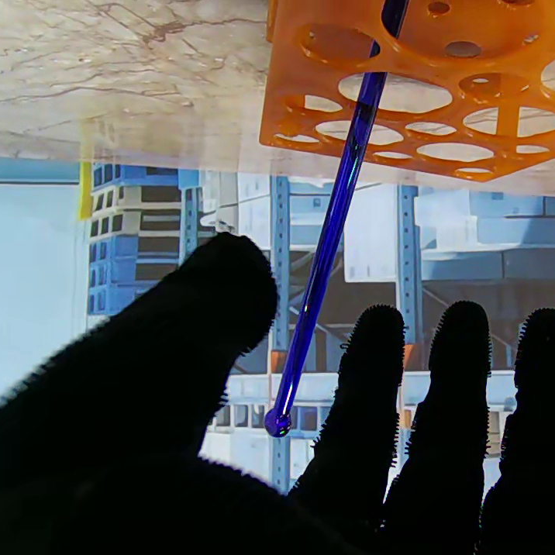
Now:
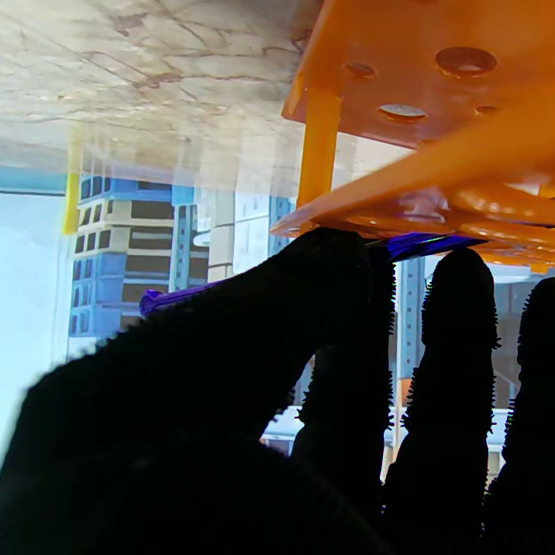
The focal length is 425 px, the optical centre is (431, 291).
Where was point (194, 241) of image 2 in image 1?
[201, 221]
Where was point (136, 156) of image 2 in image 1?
[145, 135]
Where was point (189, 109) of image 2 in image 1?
[191, 65]
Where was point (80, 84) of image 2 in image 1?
[98, 43]
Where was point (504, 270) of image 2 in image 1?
[496, 238]
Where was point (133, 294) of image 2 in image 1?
[145, 274]
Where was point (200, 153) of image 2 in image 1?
[203, 121]
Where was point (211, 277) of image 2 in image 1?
hidden
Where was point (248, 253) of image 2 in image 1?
[252, 230]
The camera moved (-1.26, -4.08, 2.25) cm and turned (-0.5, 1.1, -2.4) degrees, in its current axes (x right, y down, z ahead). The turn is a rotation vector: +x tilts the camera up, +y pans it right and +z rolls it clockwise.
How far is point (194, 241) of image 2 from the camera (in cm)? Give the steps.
Match in image 1: (201, 221)
Lens distortion: small
Without the rotation = (201, 221) rotated by (0.5, -1.1, 2.4) degrees = (193, 207)
Shift in y = 207 − 241 = -34 px
Pixels from centre = 207 − 291 = -84 px
Depth = (focal length × move down − pixels from centre × move ahead) / shift = (425 × (-4.08) − (-84) × 2.25) / (-34) = (-1734 − (-189)) / (-34) = -1545 / (-34) = 45.4 cm
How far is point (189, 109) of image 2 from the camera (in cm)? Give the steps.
Match in image 1: (191, 65)
Lens distortion: small
Without the rotation = (191, 65) rotated by (0.5, -1.1, 2.4) degrees = (189, 48)
Shift in y = 48 − 109 = -61 px
Pixels from centre = 48 − 291 = -243 px
Depth = (focal length × move down − pixels from centre × move ahead) / shift = (425 × (-4.08) − (-243) × 2.25) / (-61) = (-1734 − (-546.75)) / (-61) = -1187.25 / (-61) = 19.5 cm
